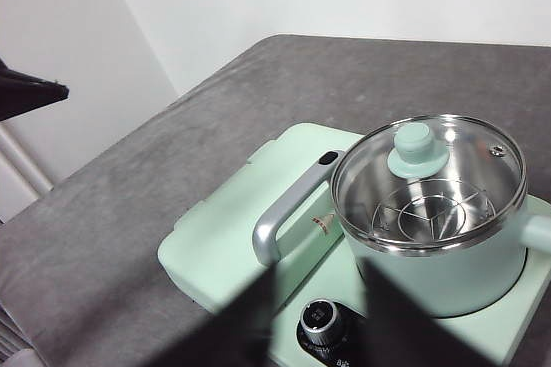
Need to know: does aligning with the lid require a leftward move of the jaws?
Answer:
no
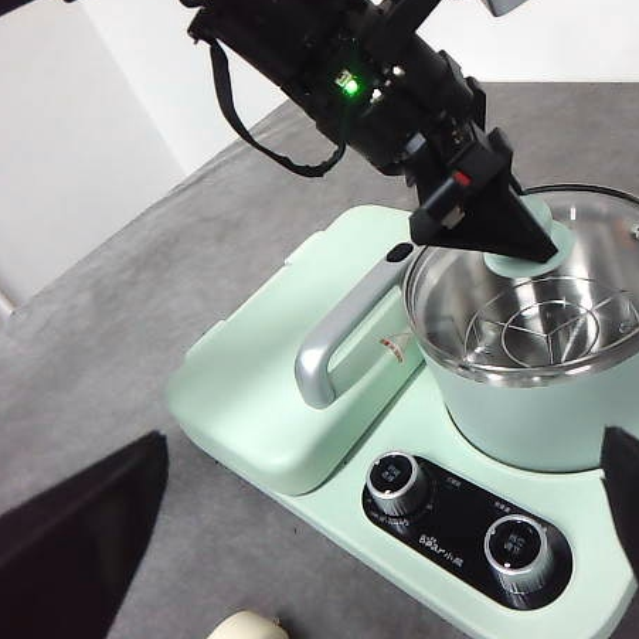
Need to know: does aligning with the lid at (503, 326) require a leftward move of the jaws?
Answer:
no
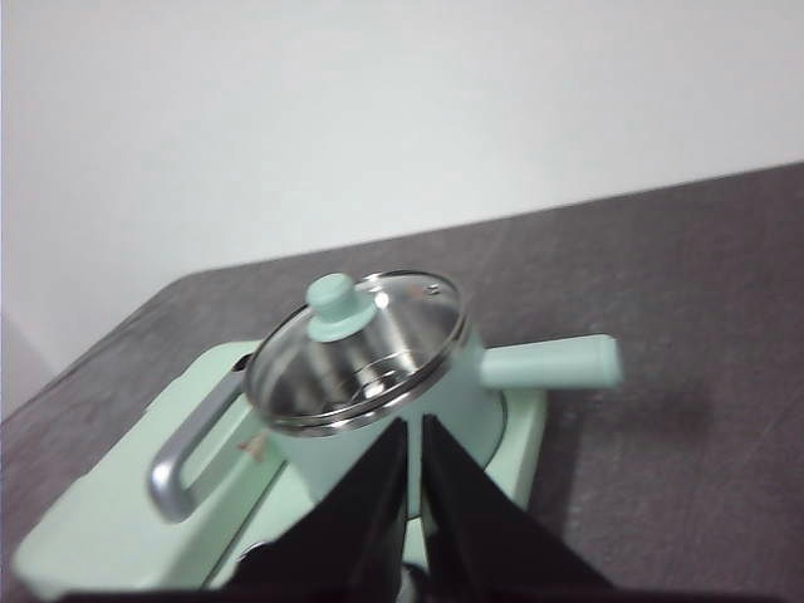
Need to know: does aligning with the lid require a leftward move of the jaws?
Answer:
yes
